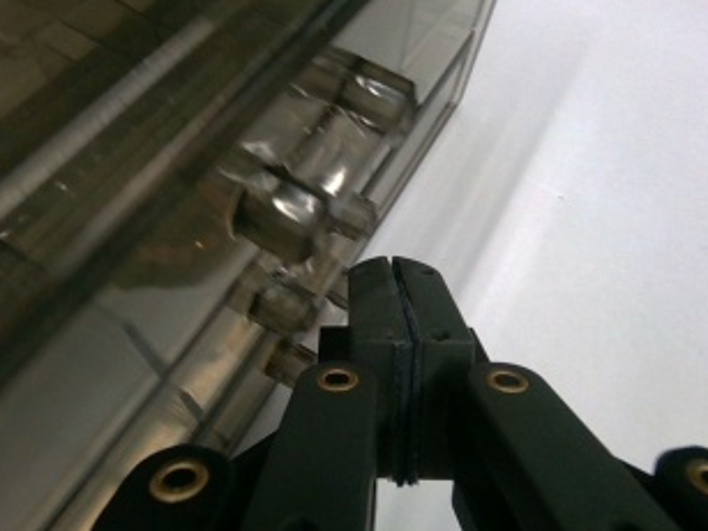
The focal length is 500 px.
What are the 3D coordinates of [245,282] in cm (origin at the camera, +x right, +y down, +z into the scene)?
(-1.9, 0.3, 8.6)

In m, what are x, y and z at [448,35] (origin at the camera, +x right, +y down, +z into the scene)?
(0.026, -0.063, 0.138)

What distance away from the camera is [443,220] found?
0.174 metres

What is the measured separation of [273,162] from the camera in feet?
0.224

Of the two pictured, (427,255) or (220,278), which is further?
(427,255)

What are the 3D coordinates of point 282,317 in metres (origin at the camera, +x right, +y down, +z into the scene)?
(-0.014, 0.010, 0.100)

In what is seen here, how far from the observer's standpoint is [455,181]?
0.597ft

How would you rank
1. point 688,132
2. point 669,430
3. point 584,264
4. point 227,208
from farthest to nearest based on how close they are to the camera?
point 688,132 → point 584,264 → point 669,430 → point 227,208

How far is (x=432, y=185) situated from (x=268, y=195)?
0.122 metres

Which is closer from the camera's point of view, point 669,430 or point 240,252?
point 240,252

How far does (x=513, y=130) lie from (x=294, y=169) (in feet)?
0.494

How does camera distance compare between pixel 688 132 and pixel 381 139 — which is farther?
pixel 688 132

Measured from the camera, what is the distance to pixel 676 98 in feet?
0.700

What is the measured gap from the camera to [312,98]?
0.073 meters

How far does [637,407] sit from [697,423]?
18 mm

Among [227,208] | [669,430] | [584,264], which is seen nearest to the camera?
[227,208]

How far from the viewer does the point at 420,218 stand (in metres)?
0.173

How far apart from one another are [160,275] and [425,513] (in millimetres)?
102

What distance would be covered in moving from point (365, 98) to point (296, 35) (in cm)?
1.7

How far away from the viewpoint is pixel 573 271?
0.169 metres

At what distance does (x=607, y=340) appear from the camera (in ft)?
0.520

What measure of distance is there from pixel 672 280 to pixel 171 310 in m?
0.169

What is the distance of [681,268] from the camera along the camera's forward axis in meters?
0.174
